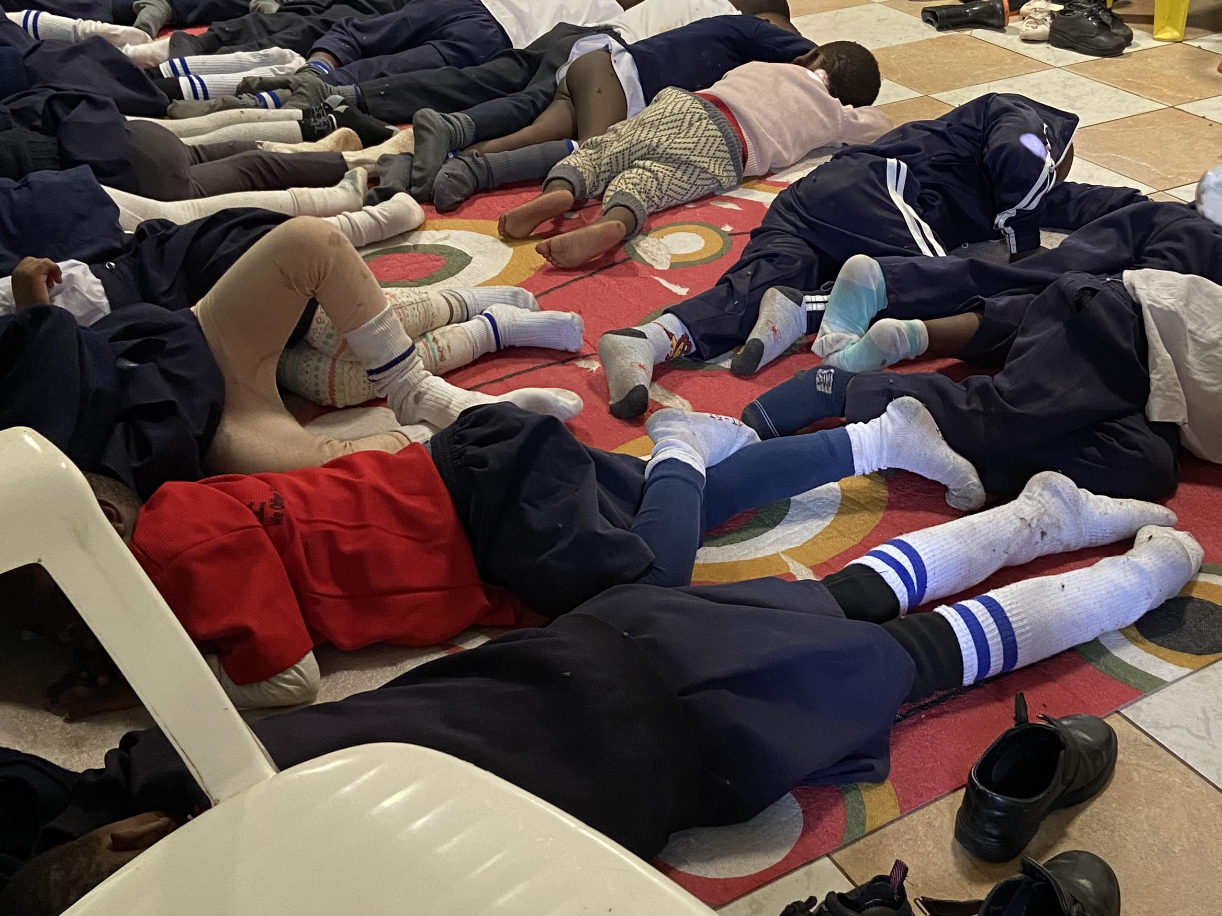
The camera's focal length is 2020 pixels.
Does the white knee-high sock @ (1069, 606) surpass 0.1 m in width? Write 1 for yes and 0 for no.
0

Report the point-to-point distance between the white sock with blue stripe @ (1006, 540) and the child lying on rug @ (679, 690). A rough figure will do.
0.4 m

